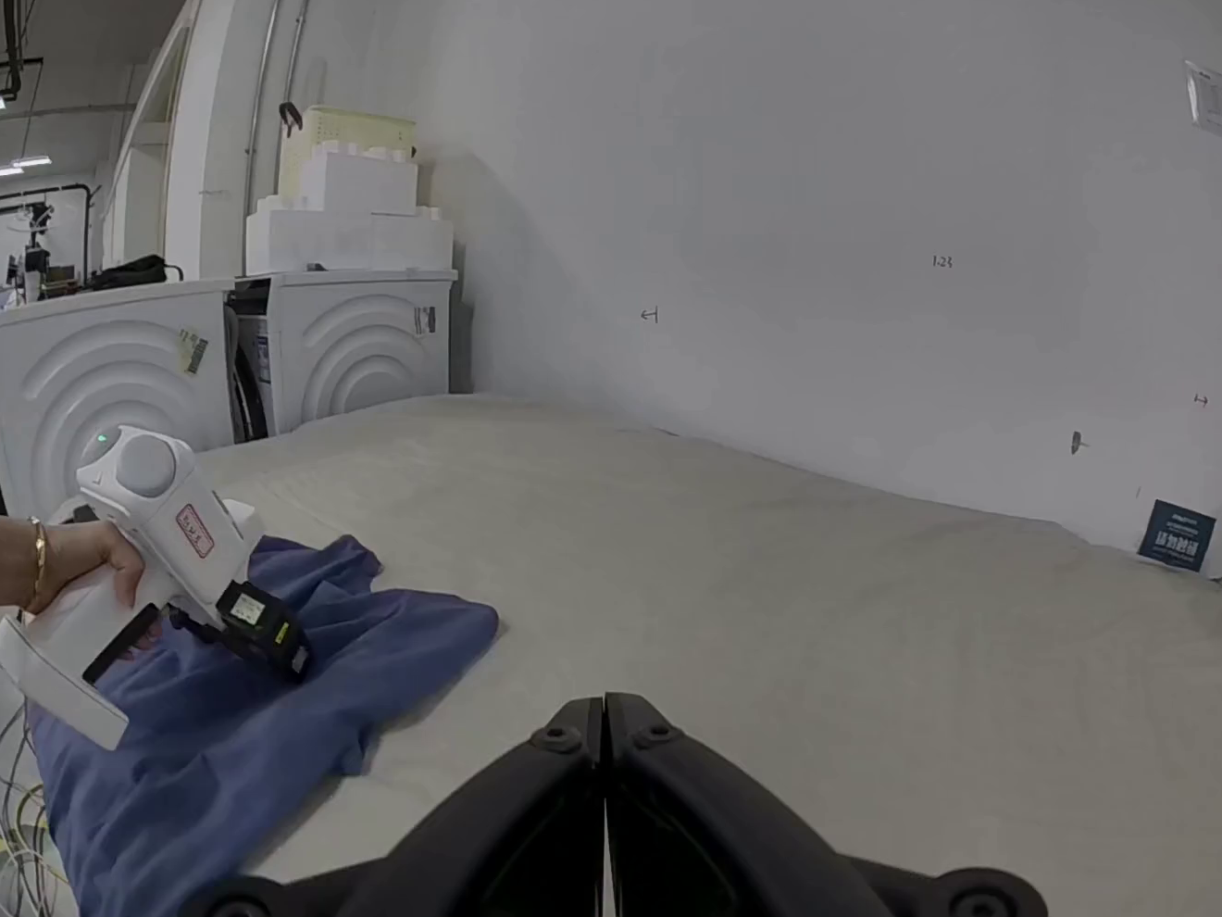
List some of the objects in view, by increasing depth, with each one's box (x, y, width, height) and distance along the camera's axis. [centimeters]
white foam box: [245, 197, 208, 80]; 97.8 cm
white foam box: [294, 141, 124, 75]; 105.0 cm
white washing machine panel: [265, 270, 190, 164]; 115.1 cm

